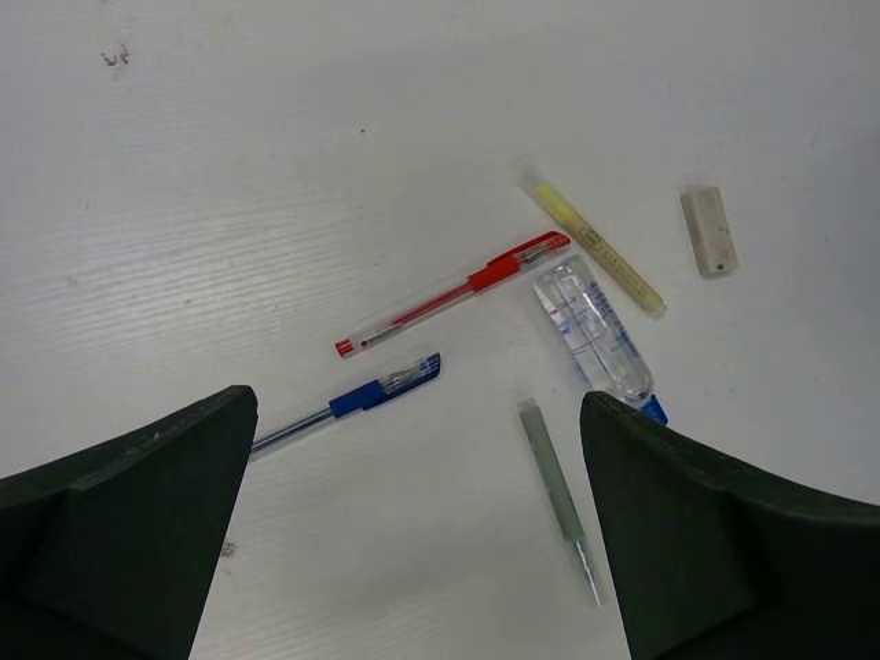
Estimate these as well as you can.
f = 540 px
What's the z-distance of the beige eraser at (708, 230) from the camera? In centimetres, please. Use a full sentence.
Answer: From the viewpoint of this photo, the beige eraser at (708, 230) is 32.9 centimetres away.
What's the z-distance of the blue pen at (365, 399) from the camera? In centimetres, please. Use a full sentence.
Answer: From the viewpoint of this photo, the blue pen at (365, 399) is 28.8 centimetres away.
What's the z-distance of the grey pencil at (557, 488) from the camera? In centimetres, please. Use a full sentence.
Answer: From the viewpoint of this photo, the grey pencil at (557, 488) is 29.8 centimetres away.
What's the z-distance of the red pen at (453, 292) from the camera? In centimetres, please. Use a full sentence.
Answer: From the viewpoint of this photo, the red pen at (453, 292) is 30.2 centimetres away.
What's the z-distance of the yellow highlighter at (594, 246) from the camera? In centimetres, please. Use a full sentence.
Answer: From the viewpoint of this photo, the yellow highlighter at (594, 246) is 31.9 centimetres away.
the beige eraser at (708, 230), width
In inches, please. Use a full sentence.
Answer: A gripper closing on the beige eraser at (708, 230) needs an opening of about 0.9 inches.
